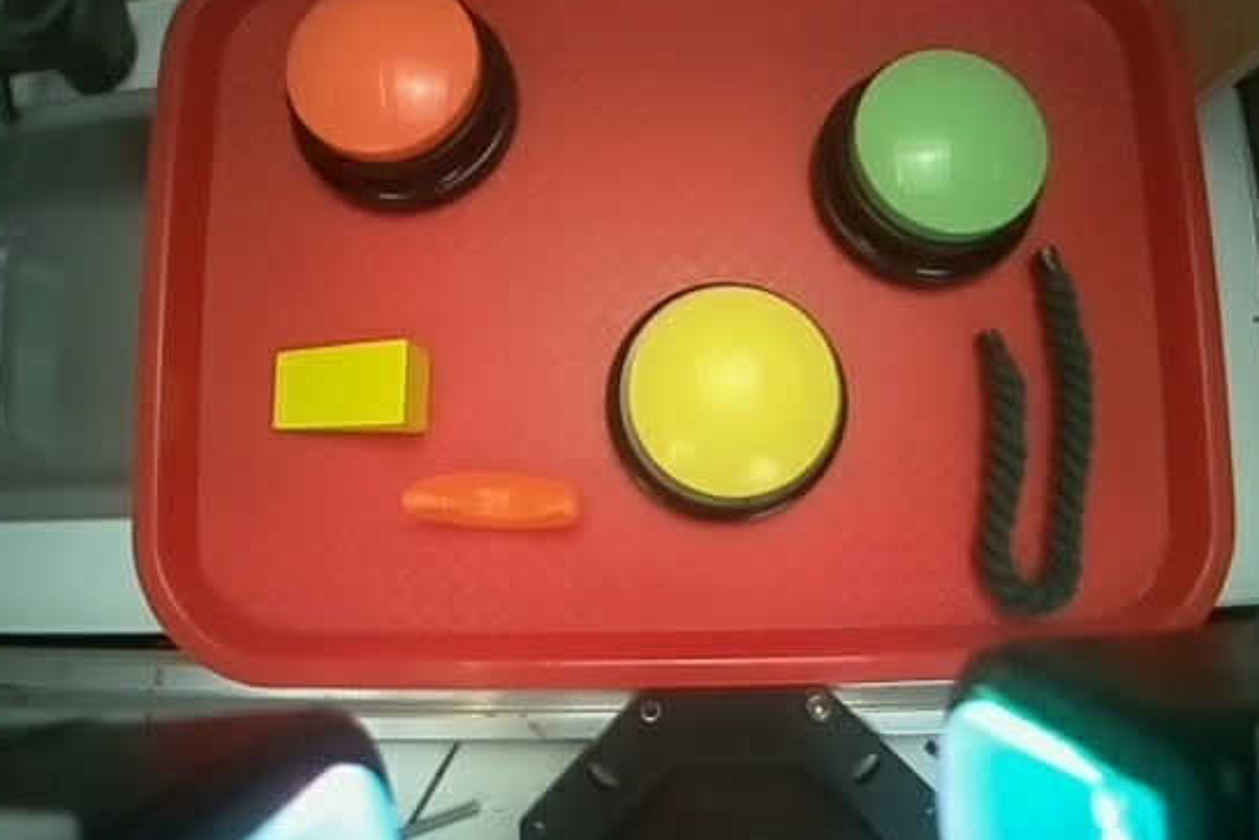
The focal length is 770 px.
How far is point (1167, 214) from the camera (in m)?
0.293
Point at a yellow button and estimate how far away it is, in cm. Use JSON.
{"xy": [730, 373], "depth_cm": 26.1}
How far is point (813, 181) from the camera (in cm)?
30.0
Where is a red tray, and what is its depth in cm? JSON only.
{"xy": [683, 54], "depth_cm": 30.2}
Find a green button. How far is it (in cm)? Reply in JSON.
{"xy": [947, 130], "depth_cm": 26.1}
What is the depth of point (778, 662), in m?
0.274
